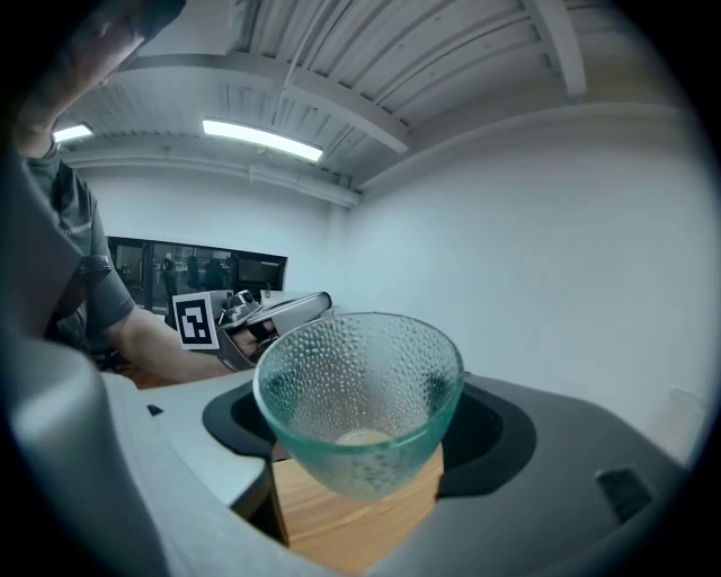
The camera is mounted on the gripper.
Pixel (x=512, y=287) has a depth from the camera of 2.9 feet.
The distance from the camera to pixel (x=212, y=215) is 6.8 feet.
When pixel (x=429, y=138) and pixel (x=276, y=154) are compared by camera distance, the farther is pixel (x=276, y=154).
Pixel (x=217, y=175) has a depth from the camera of 6.5 feet.
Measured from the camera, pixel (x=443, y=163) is 4.3 feet away.
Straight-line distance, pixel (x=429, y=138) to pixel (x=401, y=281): 4.9 feet.
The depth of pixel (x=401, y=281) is 5.7 feet.
